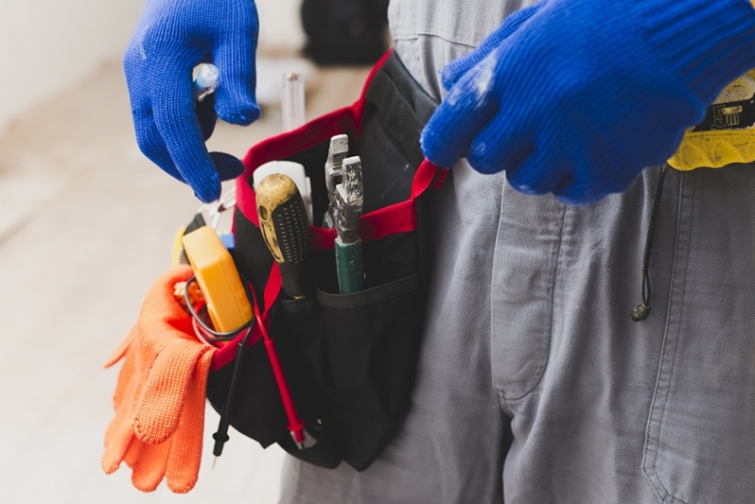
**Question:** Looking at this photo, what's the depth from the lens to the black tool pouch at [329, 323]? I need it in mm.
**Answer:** About 770 millimetres

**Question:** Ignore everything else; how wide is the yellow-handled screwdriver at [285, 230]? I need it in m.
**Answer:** About 0.034 metres

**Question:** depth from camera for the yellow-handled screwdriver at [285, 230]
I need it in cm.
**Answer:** About 70.8 centimetres

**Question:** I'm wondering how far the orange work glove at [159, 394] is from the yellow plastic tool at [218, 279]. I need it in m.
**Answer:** About 0.097 metres

